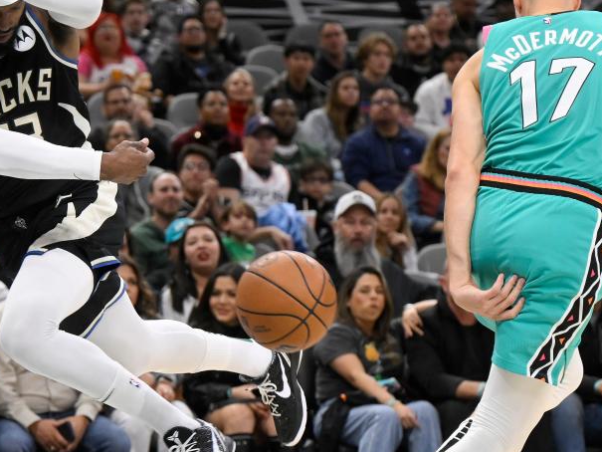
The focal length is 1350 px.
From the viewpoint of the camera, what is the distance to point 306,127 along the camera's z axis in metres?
11.3

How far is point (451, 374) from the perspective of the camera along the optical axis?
313 inches

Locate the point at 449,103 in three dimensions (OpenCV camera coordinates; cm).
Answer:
(133, -111, 1213)

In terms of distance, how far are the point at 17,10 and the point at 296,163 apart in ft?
19.3

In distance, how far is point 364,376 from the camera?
7.75 metres

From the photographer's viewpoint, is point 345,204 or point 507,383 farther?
point 345,204

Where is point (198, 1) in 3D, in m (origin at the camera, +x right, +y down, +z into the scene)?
(-1.15, -2.51, 15.03)

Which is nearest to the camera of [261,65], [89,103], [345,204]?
[345,204]

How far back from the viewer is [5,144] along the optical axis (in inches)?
185

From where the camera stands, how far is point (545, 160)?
184 inches

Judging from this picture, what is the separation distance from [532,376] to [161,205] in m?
4.79

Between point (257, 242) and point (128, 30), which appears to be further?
point (128, 30)

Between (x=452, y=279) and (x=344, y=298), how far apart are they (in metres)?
3.32

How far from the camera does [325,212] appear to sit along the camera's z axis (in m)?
9.97

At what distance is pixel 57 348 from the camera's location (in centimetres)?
486

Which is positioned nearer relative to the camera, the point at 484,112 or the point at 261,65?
the point at 484,112

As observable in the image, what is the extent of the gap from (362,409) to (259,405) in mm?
593

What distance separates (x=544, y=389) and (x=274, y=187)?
17.9 feet

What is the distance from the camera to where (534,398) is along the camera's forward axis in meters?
4.80

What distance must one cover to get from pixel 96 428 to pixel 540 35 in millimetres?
3767

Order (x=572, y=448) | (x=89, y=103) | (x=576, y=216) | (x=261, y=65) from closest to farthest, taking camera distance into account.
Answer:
(x=576, y=216)
(x=572, y=448)
(x=89, y=103)
(x=261, y=65)

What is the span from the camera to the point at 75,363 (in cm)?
489

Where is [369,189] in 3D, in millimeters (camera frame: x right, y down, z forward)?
(536, -284, 10518)
